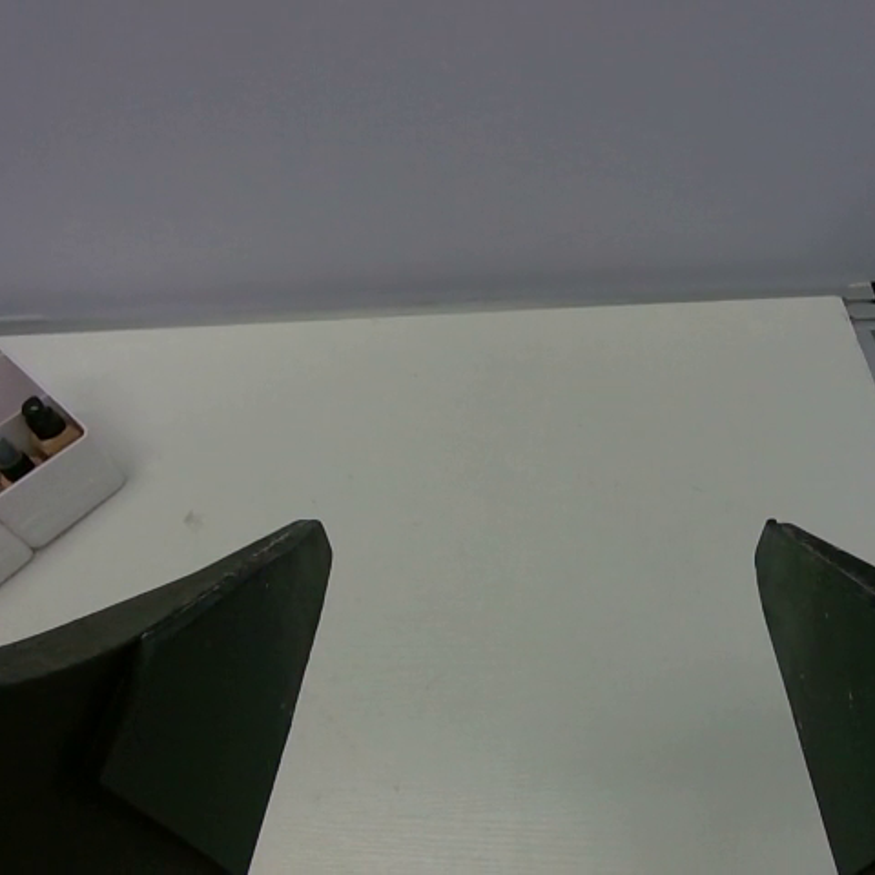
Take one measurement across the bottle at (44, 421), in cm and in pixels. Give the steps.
Real size ≈ 4.6 cm
Opposite edges: (29, 400), (64, 447)
Apparent size = √((64 − 29)² + (447 − 400)²) = 59 px
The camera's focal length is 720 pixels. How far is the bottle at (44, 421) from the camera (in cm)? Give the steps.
Distance from the camera = focal length × real size / apparent size = 720 × 4.6 / 59 = 56.1 cm
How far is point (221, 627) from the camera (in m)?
0.101
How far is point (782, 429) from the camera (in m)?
0.633
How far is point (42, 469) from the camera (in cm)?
56.9
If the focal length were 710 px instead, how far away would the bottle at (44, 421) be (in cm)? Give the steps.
Distance from the camera = focal length × real size / apparent size = 710 × 4.6 / 59 = 55.4 cm
